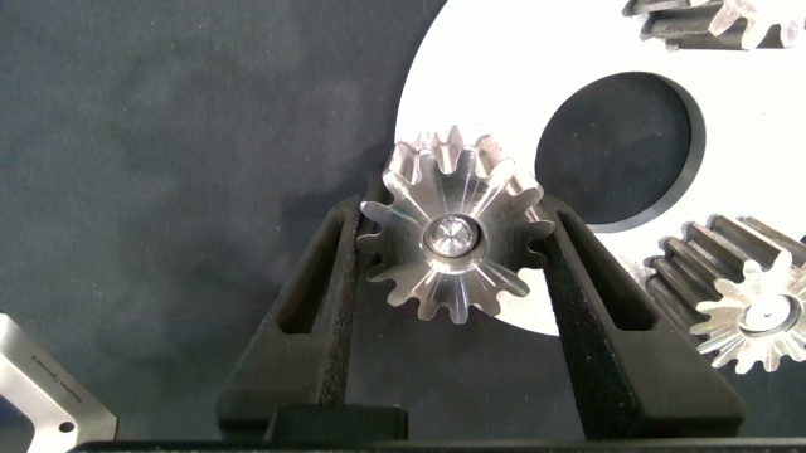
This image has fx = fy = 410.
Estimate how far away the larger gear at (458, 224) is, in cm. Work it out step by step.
Actual size: about 4.2 cm
Endpoints: (415, 297), (499, 158)
Size in the image = sqrt((499 - 415)^2 + (297 - 158)^2) = 162 px
Depth = focal length * actual size / size in the image = 410 * 4.2 / 162 = 10.6 cm
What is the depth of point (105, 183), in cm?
15.1
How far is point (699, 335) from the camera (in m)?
0.123
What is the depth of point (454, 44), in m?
0.116
